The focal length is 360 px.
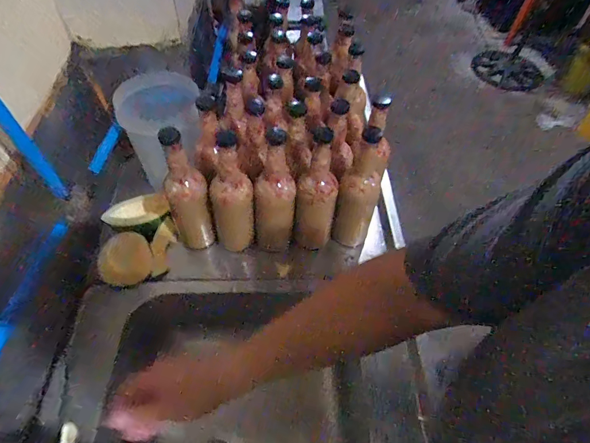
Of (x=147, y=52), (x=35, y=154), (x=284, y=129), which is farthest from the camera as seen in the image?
(x=147, y=52)

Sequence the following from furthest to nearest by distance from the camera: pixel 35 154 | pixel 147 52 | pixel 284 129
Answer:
pixel 147 52, pixel 284 129, pixel 35 154

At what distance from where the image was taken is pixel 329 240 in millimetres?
766

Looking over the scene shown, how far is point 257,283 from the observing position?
754mm

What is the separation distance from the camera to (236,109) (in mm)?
729

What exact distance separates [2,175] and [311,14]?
2.371 ft

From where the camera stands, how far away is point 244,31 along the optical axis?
79.9 cm

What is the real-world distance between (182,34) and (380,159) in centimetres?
47.2

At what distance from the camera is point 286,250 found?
2.483 ft

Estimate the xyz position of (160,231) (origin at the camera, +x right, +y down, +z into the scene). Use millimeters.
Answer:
(-277, 21, 748)

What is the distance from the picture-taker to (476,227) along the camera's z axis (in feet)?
2.095

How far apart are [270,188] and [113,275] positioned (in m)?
0.335

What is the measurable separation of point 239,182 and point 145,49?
13.48 inches

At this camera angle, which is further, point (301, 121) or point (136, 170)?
point (136, 170)

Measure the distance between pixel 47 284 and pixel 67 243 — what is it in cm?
7.2

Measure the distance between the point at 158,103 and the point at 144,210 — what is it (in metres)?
0.230

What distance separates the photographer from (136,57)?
71.7 cm

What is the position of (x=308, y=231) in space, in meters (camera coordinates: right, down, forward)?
(0.028, 0.021, 0.739)

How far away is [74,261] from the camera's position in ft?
2.062

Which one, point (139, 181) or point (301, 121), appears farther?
point (139, 181)

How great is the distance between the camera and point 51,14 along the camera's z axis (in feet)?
2.209

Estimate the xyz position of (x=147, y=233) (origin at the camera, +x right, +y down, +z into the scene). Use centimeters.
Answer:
(-29.8, 2.4, 72.9)

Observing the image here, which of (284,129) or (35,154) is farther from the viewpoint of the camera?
(284,129)
